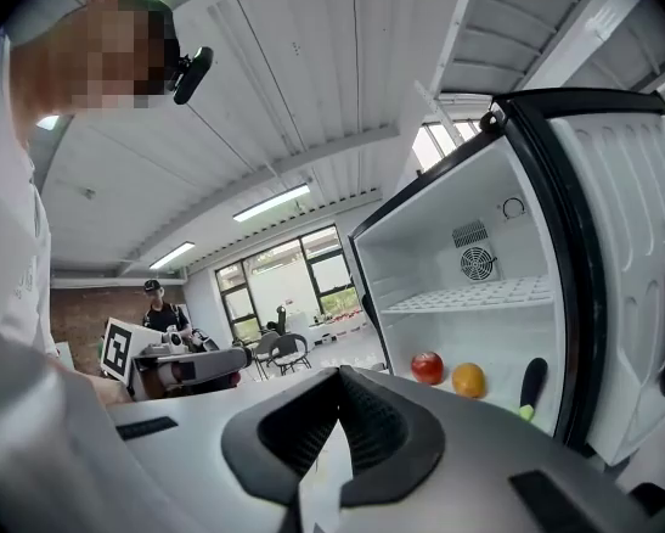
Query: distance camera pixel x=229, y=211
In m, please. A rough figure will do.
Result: Approximately 2.8 meters.
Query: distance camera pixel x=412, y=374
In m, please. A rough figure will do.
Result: Approximately 0.4 meters.
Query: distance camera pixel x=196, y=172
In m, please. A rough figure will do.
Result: Approximately 1.8 meters.
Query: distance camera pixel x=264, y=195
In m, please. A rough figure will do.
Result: Approximately 2.8 meters.
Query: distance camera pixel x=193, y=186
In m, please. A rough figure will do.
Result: Approximately 2.0 meters.
